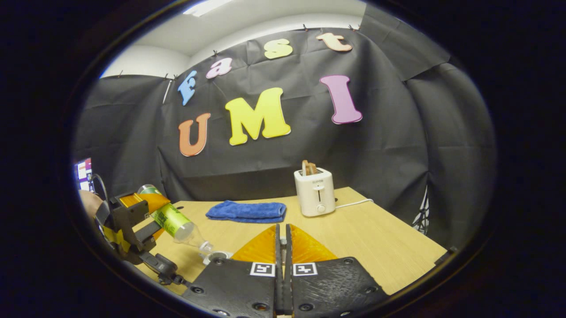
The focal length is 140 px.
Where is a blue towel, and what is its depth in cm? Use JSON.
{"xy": [240, 212], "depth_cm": 49.5}
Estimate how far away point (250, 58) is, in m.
0.745
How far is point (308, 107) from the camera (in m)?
0.652
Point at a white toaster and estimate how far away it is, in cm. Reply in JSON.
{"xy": [315, 184], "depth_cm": 43.9}
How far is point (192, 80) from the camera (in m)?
0.848
